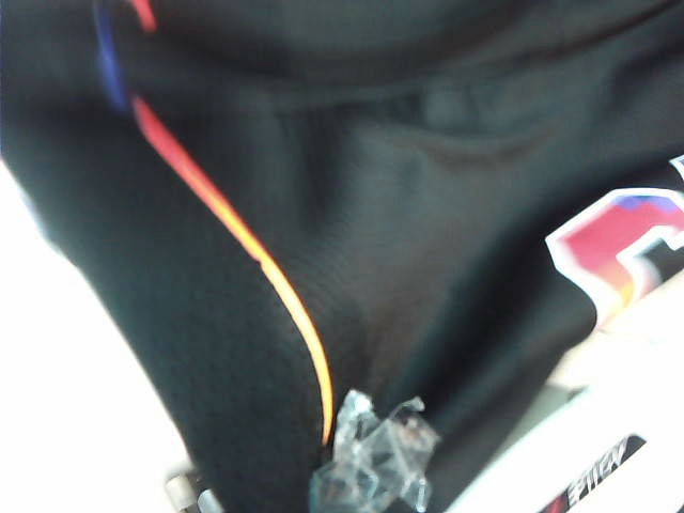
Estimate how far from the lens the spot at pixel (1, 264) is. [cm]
15.4 cm

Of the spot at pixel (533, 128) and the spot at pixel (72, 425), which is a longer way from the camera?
the spot at pixel (533, 128)

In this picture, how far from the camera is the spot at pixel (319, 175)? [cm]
19.3 cm

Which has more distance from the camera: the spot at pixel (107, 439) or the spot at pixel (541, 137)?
the spot at pixel (541, 137)

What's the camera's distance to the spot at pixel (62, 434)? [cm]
16.9 cm

